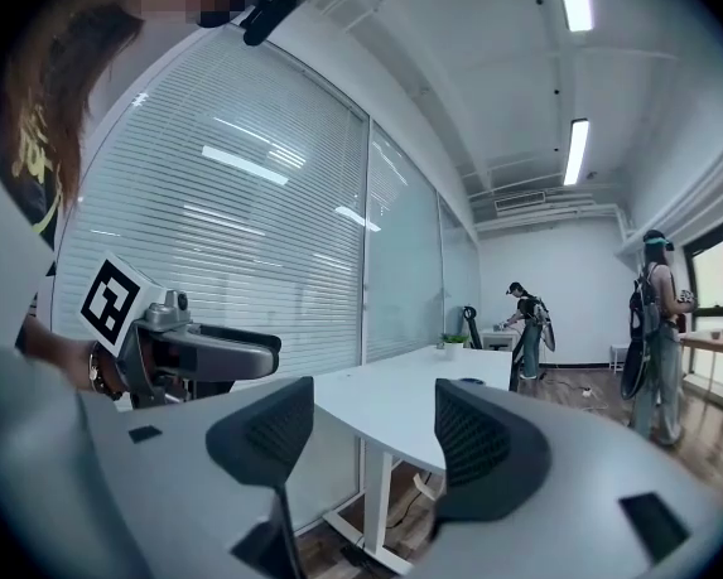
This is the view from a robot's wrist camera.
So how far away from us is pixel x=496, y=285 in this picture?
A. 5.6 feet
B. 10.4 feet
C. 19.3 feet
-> B. 10.4 feet
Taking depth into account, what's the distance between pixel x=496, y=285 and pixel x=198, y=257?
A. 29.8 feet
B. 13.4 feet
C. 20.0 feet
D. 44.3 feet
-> B. 13.4 feet
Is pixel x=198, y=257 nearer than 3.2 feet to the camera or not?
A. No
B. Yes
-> B. Yes
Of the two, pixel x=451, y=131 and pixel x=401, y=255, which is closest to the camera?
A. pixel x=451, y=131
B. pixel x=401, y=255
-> B. pixel x=401, y=255
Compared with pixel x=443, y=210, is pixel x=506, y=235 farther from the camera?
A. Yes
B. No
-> A. Yes
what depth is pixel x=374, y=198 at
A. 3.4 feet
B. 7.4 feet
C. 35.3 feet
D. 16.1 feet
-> A. 3.4 feet
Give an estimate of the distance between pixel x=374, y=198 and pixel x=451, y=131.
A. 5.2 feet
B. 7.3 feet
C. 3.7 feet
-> B. 7.3 feet
